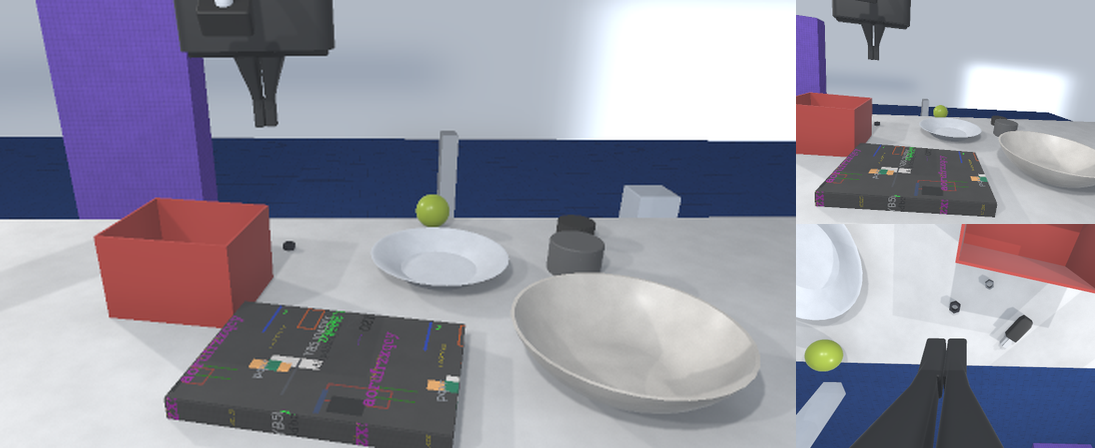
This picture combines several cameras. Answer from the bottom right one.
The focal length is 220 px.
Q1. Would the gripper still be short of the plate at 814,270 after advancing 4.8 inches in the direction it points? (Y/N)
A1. Y

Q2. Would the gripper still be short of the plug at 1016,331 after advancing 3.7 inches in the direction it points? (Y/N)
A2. Y

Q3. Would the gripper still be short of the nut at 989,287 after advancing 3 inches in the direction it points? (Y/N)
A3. Y

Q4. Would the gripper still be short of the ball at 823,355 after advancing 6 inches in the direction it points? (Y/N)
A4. N

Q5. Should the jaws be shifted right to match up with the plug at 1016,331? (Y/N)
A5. Y

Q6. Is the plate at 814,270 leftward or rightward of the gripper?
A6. left

